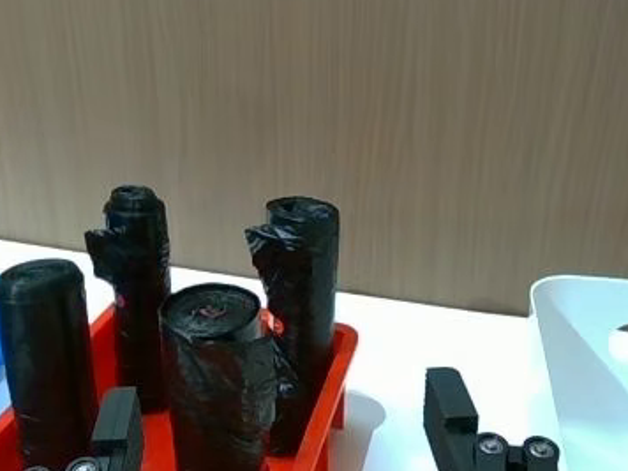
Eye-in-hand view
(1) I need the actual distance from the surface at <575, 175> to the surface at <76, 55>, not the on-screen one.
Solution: 0.453 meters.
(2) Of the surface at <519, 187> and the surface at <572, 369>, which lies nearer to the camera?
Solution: The surface at <572, 369>.
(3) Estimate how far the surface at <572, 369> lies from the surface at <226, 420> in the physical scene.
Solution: 0.257 meters.
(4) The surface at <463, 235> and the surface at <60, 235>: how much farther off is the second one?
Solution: 0.111 meters.
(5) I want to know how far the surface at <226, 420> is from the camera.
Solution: 0.319 meters.
